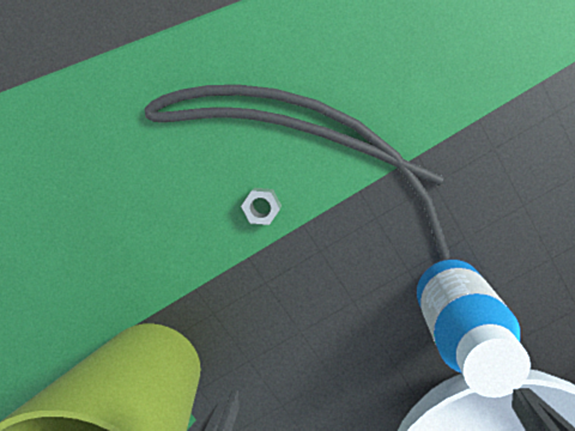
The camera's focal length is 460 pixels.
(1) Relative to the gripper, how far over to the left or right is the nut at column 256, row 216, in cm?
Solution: It comes to 6.0 centimeters left.
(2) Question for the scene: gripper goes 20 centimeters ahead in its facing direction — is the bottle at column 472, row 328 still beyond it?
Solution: no
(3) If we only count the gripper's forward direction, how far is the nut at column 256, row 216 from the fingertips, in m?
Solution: I'd say 0.133 meters.
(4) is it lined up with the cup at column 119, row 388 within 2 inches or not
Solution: no
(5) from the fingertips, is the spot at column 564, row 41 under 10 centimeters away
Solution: no
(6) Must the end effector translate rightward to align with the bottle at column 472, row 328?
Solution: yes
